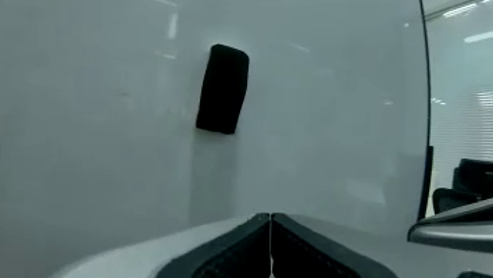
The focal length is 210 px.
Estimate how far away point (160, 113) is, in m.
0.240
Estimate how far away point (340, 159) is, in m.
0.377
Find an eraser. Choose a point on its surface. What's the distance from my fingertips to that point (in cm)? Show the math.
Where the fingertips would meet: at (283, 209), depth ≈ 11.0 cm
Eraser: at (224, 91), depth ≈ 25.8 cm
Ahead = object depth − fingertip depth = 25.8 − 11.0 = 14.8 cm
Right of the fingertips ≈ -6.4 cm
Down from the fingertips ≈ -8.1 cm
Straight-line distance = √(ahead² + right² + down²) = √(14.8² + (-6.4)² + (-8.1)²) = 18.0 cm
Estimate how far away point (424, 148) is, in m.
0.561
